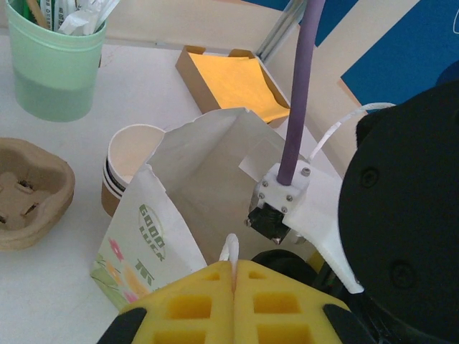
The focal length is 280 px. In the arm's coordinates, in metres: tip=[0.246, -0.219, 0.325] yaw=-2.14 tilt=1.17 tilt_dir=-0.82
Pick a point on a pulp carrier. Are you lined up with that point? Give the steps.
Pulp carrier: at (29, 194)
Going straight down, the gripper lands: below the image
Gap right in the image ≈ -0.120 m
Gap up in the image ≈ 0.148 m
Image right, in the arm's axes = (cos(yaw), sin(yaw)) = (cos(-2.14), sin(-2.14)) = (-0.539, -0.842)
Image up, in the arm's axes = (-sin(yaw), cos(yaw)) = (0.842, -0.539)
Move = gap right * image right + gap up * image up = -0.120 * (-0.539, -0.842) + 0.148 * (0.842, -0.539) = (0.189, 0.021) m
Target = tip + move = (0.246, -0.219) + (0.189, 0.021) = (0.435, -0.198) m
Distance to move = sqrt(0.189^2 + 0.021^2) = 0.190 m
Lined up (within 0.02 m)? 0.190 >= 0.02, so no
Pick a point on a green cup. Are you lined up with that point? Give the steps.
Green cup: at (54, 72)
Going straight down, the gripper lands: below the image
Gap right in the image ≈ -0.144 m
Gap up in the image ≈ 0.288 m
Image right, in the arm's axes = (cos(yaw), sin(yaw)) = (cos(-2.14), sin(-2.14)) = (-0.539, -0.842)
Image up, in the arm's axes = (-sin(yaw), cos(yaw)) = (0.842, -0.539)
Move = gap right * image right + gap up * image up = -0.144 * (-0.539, -0.842) + 0.288 * (0.842, -0.539) = (0.320, -0.034) m
Target = tip + move = (0.246, -0.219) + (0.320, -0.034) = (0.566, -0.253) m
Distance to move = sqrt(0.320^2 + (-0.034)^2) = 0.322 m
Lined up (within 0.02 m)? 0.322 >= 0.02, so no
